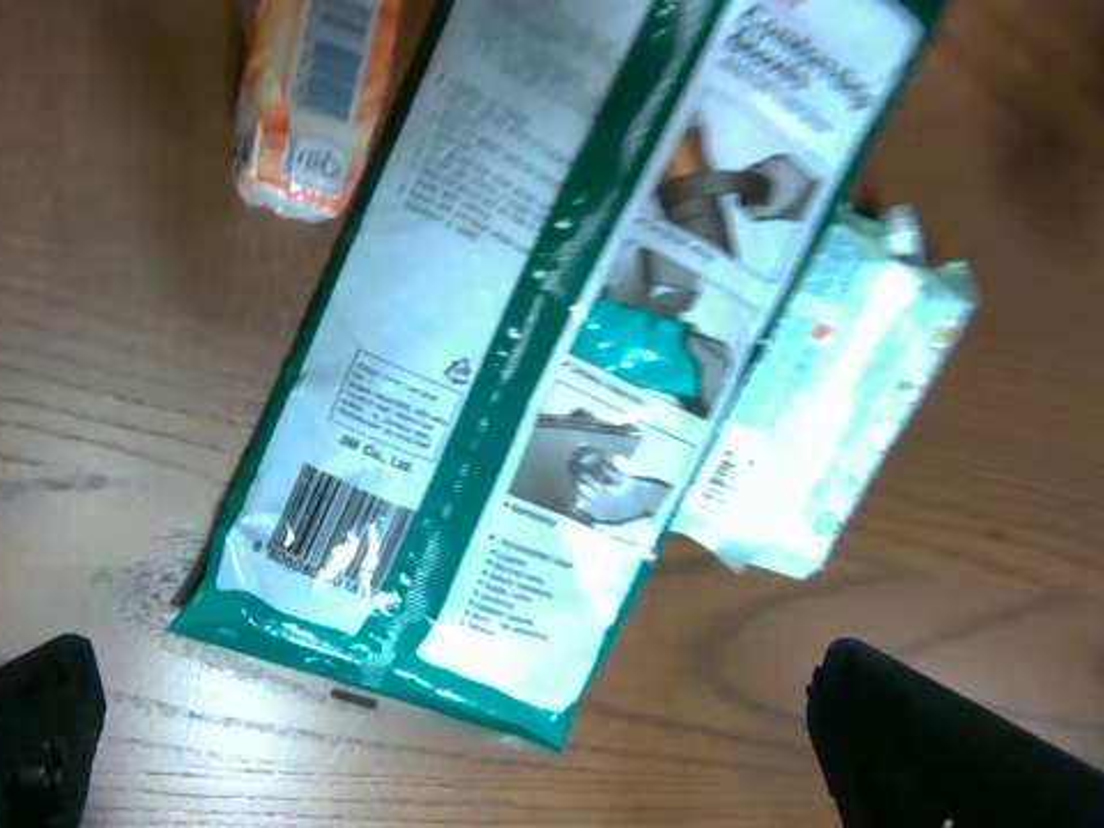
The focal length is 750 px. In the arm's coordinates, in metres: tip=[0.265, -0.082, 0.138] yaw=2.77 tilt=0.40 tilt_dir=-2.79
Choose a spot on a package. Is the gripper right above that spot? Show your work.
Package: at (624, 141)
Spot straight below the gripper: (306, 440)
Offset right in the picture ≈ 0.093 m
Offset up in the picture ≈ 0.088 m
Picture right, in the arm's axes = (cos(yaw), sin(yaw)) = (cos(2.77), sin(2.77)) = (-0.932, 0.363)
Picture up, in the arm's axes = (-sin(yaw), cos(yaw)) = (-0.363, -0.932)
Move = offset right × picture right + offset up × picture up = 0.093 × (-0.932, 0.363) + 0.088 × (-0.363, -0.932) = (-0.119, -0.048) m
Goal = tip + move = (0.265, -0.082) + (-0.119, -0.048) = (0.146, -0.130) m
Distance to move = √((-0.119)² + (-0.048)²) = 0.128 m
Lined up (within 0.02 m)? 0.128 ≥ 0.02, so no
